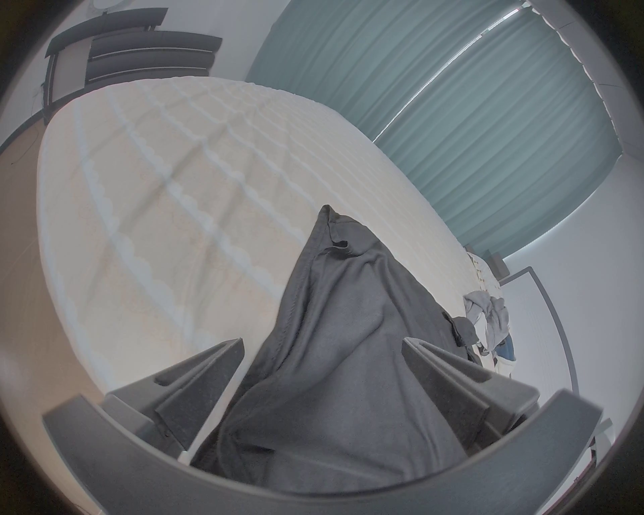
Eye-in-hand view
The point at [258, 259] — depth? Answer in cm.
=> 16.9
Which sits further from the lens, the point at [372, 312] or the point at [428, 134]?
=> point at [428, 134]
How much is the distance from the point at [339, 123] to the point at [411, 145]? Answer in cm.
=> 80.2
